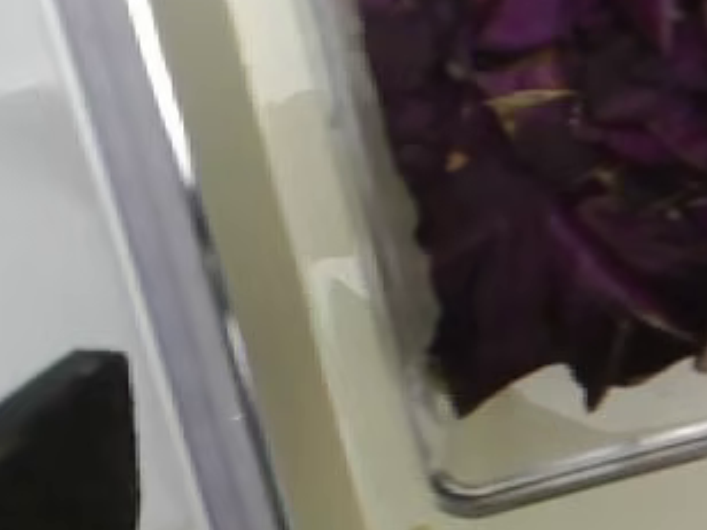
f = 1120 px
is the spot at pixel x=131, y=489 further away than 8 in from cam -> no
How far does the camera sit from the spot at pixel x=168, y=235? -> about 8.6 in
Q: distance between the spot at pixel x=70, y=386 and the spot at pixel x=453, y=182? -> about 3.9 in
Can you tell me whether the spot at pixel x=65, y=517 or the spot at pixel x=95, y=285 is closer to the camera? -> the spot at pixel x=65, y=517
From where this photo was taken, how far away is the spot at pixel x=347, y=168? -> about 8.4 in
Where along the depth axis is the spot at pixel x=70, y=386, counting from the camera? -> about 4.3 in
please estimate depth for the spot at pixel x=453, y=182 -> about 7.7 in
